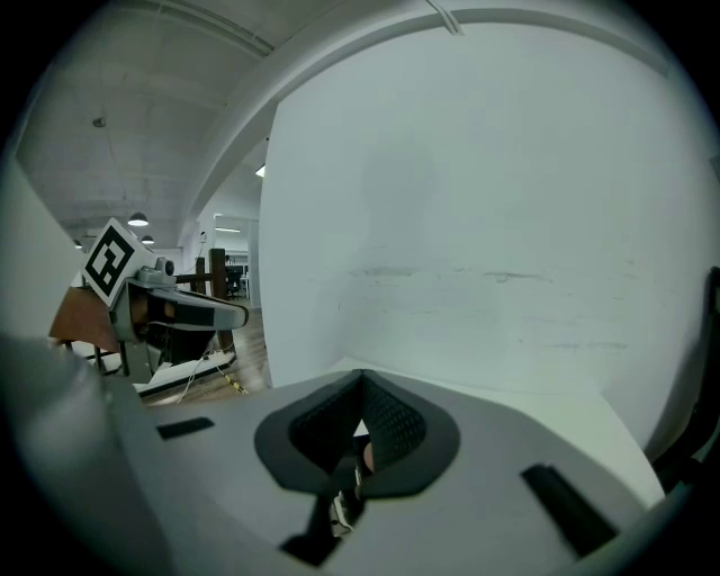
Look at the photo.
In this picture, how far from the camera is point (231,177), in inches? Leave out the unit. 113.5
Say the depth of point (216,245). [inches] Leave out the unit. 134.6
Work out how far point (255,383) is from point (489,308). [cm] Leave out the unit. 187.8
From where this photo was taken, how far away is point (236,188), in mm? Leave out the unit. 3156
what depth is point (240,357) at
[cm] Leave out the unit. 173.9
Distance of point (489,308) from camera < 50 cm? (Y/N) Y
